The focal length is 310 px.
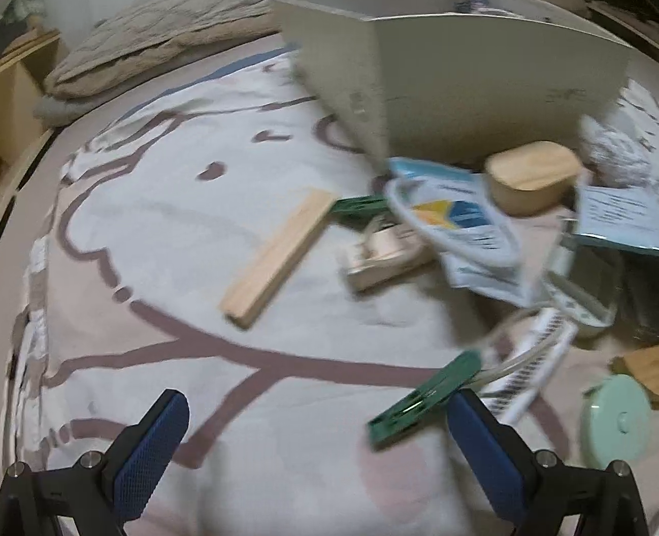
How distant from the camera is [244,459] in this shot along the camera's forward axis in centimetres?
11.4

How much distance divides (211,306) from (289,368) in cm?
5.9

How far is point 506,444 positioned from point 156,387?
6.18 inches

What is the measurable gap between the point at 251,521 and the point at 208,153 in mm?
279

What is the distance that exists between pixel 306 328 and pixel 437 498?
0.10 meters

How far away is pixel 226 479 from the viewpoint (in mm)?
109

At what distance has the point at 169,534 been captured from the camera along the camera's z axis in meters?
0.09

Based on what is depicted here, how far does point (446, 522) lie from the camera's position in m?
0.09

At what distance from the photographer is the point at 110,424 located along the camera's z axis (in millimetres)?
118

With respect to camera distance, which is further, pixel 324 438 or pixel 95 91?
pixel 95 91

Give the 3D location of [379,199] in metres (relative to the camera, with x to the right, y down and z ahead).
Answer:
(0.027, -0.037, 0.166)

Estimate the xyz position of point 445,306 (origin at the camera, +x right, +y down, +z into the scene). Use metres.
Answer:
(0.057, 0.018, 0.145)

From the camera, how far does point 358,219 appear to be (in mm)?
187

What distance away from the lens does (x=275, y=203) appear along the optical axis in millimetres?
206

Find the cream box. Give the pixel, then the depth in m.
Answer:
[485, 73], 0.148 m

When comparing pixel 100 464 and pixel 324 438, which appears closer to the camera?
pixel 100 464

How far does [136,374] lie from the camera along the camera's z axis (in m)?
0.14

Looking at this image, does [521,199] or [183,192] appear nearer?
[521,199]
